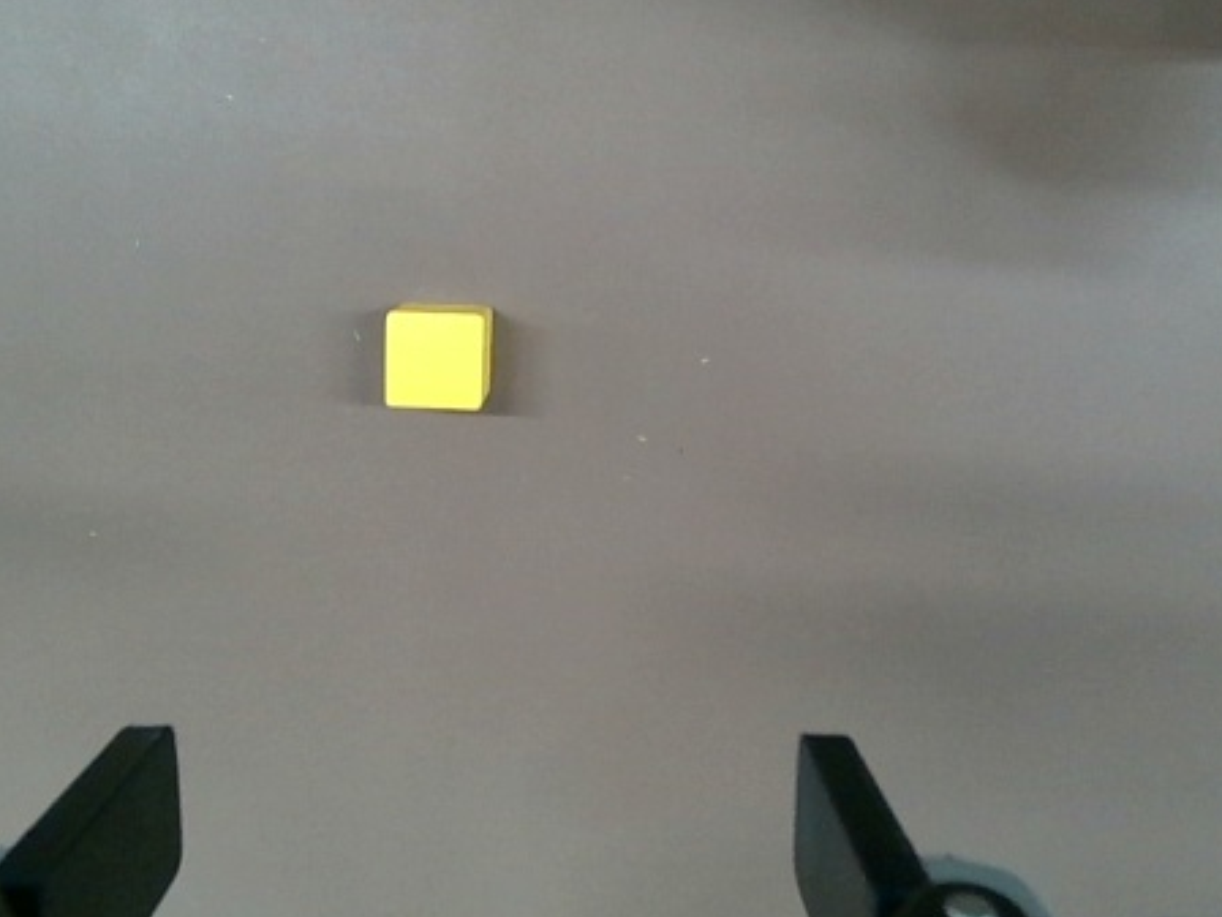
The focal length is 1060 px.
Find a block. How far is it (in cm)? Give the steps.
Location: (436, 344)
Edge pixels: (387, 357), (491, 357)
Size in pixels = 491 - 387 = 104 px
True size: about 5.2 cm
Distance from the camera = focal length * true size / size in pixels = 1060 * 5.2 / 104 = 53.0 cm
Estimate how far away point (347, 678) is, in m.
0.62
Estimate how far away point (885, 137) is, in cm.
55.7
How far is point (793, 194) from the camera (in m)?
0.56
